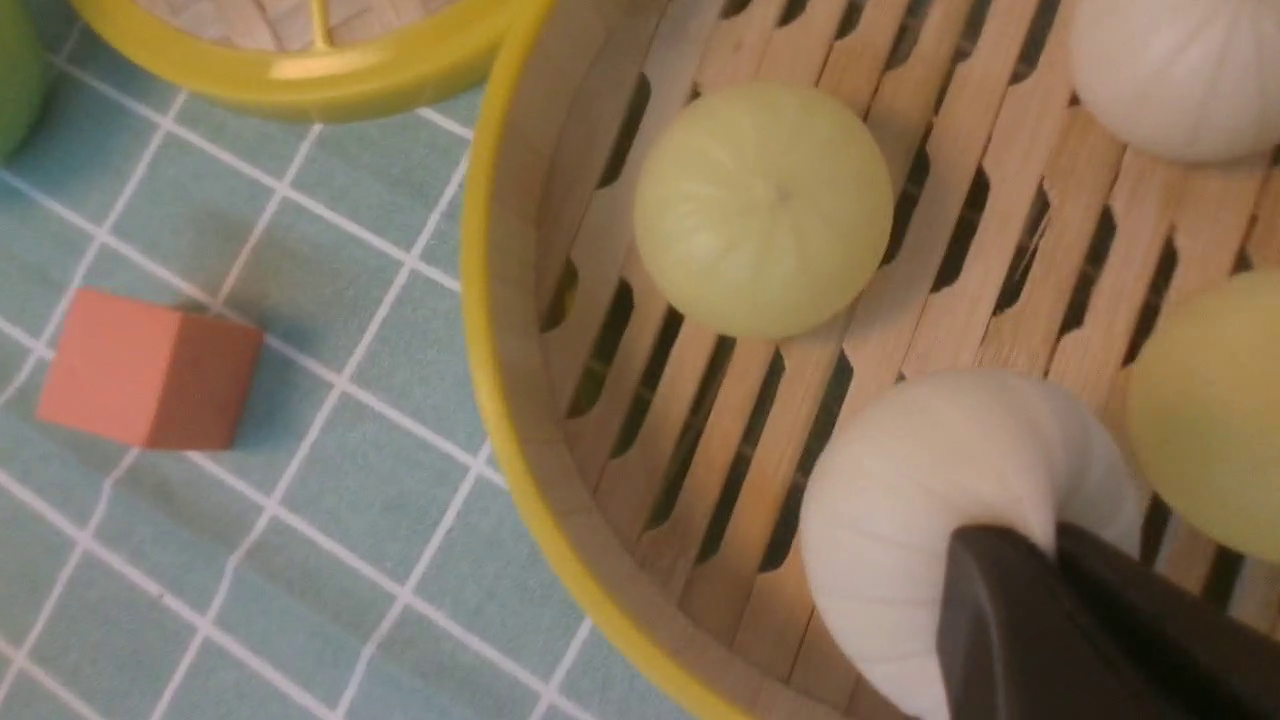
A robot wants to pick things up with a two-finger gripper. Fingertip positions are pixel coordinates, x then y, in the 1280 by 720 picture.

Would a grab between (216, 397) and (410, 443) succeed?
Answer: No

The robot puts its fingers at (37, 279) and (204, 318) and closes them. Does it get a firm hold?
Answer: No

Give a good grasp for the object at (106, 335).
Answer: [[133, 290], [237, 475]]

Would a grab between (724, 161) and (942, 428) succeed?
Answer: No

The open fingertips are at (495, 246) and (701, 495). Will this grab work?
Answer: No

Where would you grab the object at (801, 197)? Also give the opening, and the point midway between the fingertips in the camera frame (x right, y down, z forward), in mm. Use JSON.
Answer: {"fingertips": [[601, 273], [935, 173]], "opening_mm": 75, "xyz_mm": [22, -33, 198]}

